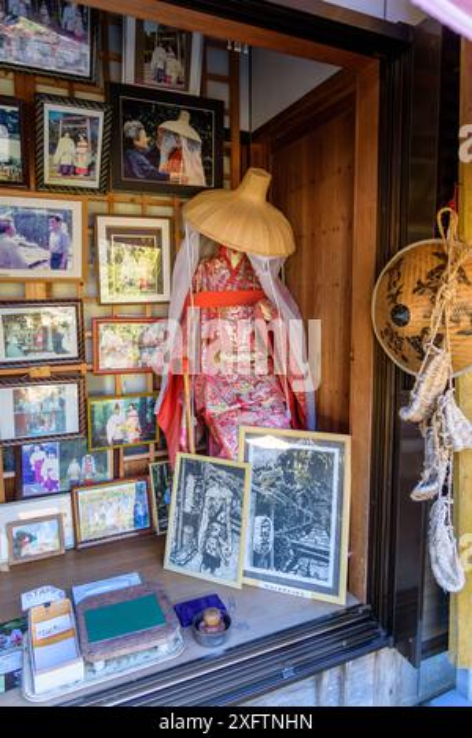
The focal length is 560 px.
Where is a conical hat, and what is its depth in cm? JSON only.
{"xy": [243, 217], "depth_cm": 211.6}
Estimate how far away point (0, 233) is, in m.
2.286
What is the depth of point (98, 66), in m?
2.356
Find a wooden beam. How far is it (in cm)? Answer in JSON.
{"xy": [359, 312], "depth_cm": 194.8}
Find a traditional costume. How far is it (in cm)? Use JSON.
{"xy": [233, 326], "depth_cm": 235.9}
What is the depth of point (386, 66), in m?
1.801
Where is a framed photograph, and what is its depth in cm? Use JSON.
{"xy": [298, 512], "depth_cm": 210.2}
